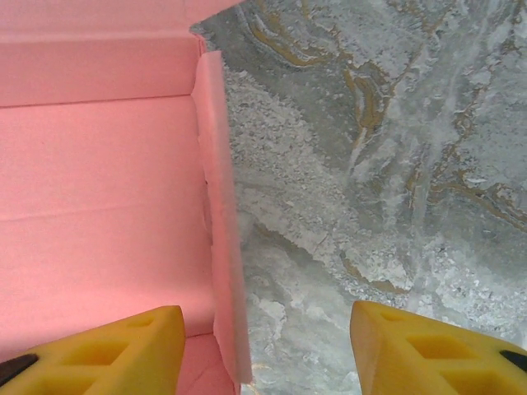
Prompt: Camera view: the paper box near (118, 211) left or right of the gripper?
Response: left

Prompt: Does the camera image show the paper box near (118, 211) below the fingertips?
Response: no

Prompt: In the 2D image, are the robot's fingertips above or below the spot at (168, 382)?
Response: above

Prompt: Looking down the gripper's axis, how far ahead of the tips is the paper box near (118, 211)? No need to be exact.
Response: 4cm

